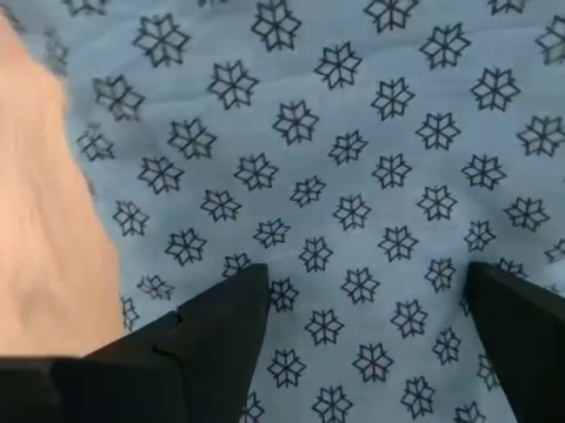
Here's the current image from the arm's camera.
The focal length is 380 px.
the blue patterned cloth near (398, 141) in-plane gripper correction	0.8 centimetres to the right / 4.0 centimetres up.
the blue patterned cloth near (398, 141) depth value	9.5 centimetres.
